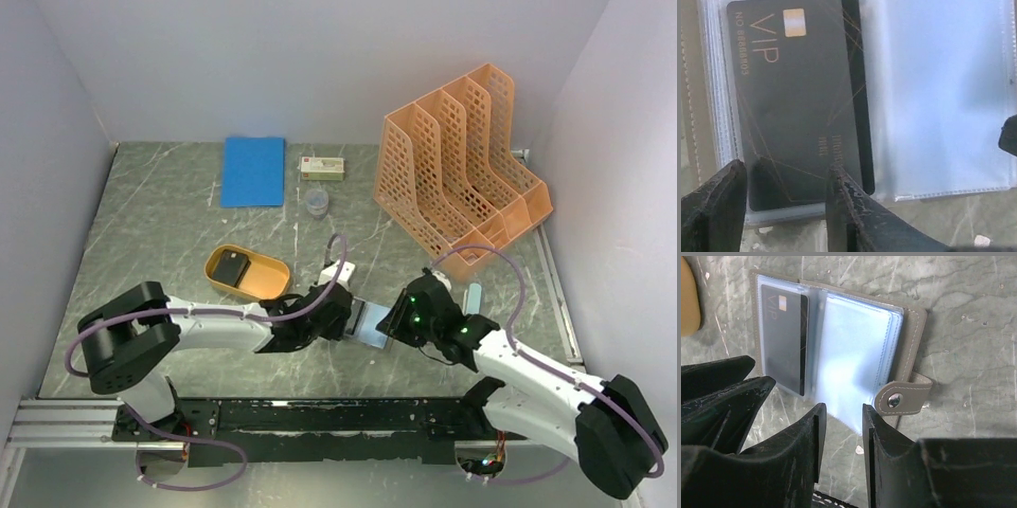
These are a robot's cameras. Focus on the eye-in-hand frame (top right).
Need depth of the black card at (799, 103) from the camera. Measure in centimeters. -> About 16.2 cm.
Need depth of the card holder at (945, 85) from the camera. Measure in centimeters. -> About 18.3 cm.
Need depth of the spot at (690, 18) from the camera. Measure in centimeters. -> About 15.5 cm.
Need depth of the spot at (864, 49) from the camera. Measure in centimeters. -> About 17.4 cm.
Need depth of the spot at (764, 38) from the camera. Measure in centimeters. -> About 15.6 cm.
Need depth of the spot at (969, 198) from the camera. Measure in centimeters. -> About 20.1 cm.
